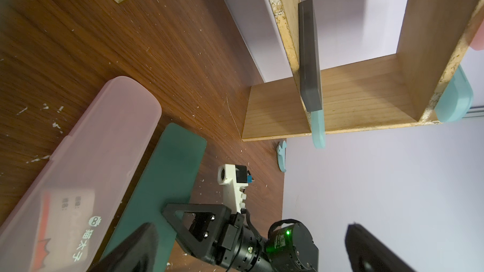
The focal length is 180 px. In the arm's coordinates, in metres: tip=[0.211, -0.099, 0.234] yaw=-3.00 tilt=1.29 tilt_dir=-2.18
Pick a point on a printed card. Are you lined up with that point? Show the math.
Printed card: at (66, 212)
Where the gripper would land if lowered straight down: (60, 210)
Error right in the image ≈ 0.005 m
Error up in the image ≈ -0.002 m
Image right, in the arm's axes = (cos(yaw), sin(yaw)) = (cos(-3.00), sin(-3.00)) = (-0.990, -0.141)
Image up, in the arm's axes = (-sin(yaw), cos(yaw)) = (0.141, -0.990)
Move = error right * image right + error up * image up = 0.005 * (-0.990, -0.141) + (-0.002) * (0.141, -0.990) = (-0.005, 0.001) m
Goal = tip + move = (0.211, -0.099) + (-0.005, 0.001) = (0.206, -0.098) m
Distance to move = sqrt((-0.005)^2 + 0.001^2) = 0.005 m
Lined up (within 0.02 m)? 0.005 < 0.02, so yes
